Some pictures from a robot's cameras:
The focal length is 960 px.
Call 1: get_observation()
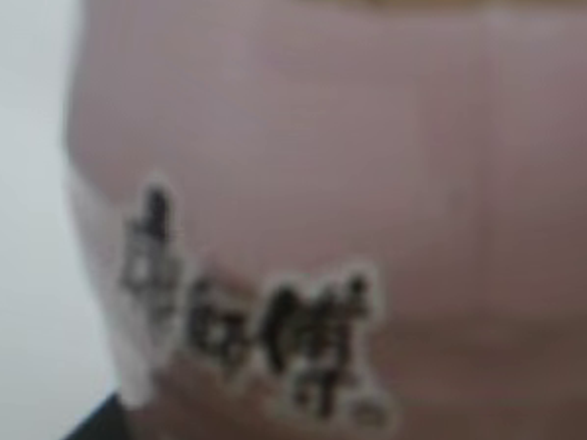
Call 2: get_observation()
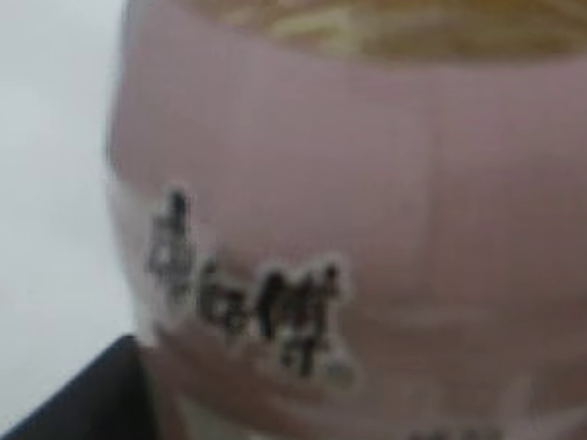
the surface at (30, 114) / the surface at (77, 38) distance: 72 mm
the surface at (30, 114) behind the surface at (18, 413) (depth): 130 mm
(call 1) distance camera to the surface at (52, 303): 278 mm
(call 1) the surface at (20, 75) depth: 367 mm
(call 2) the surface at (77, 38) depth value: 451 mm
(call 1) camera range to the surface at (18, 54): 379 mm
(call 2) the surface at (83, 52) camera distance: 439 mm
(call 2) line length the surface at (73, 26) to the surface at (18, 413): 245 mm
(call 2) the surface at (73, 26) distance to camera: 462 mm
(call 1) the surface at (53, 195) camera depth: 312 mm
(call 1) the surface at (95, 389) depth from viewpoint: 253 mm
